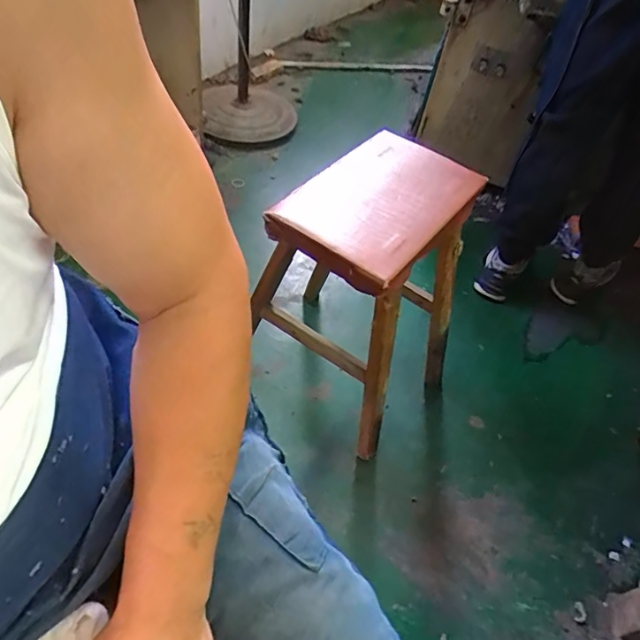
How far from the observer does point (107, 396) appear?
410 millimetres

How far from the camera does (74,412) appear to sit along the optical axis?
348 millimetres

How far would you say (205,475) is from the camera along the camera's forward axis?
34.4 cm

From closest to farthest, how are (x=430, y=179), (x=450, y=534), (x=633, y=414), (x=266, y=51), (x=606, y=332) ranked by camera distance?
(x=430, y=179), (x=450, y=534), (x=633, y=414), (x=606, y=332), (x=266, y=51)

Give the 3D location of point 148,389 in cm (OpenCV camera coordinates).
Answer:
(-11.7, 4.7, 34.1)

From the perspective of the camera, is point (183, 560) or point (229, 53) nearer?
point (183, 560)

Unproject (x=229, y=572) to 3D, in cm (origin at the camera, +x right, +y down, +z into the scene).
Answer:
(-7.3, 20.3, 40.5)

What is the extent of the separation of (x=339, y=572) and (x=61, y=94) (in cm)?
41.0

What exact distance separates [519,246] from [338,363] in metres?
0.696

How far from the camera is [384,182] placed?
2.768 feet

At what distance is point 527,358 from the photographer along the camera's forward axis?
4.301 ft

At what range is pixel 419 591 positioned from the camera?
916 millimetres

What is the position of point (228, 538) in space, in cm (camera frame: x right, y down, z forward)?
(-7.5, 18.0, 41.3)

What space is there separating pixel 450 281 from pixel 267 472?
635 mm

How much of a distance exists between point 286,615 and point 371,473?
2.160ft

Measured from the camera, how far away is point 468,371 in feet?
4.263

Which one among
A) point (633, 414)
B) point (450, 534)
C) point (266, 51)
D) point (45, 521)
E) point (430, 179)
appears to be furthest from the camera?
point (266, 51)

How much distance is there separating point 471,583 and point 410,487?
203mm

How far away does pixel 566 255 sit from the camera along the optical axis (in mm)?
1560

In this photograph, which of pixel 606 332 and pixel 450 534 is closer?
pixel 450 534

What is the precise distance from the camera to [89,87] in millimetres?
209

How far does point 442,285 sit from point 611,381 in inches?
25.00

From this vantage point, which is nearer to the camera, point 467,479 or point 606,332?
point 467,479
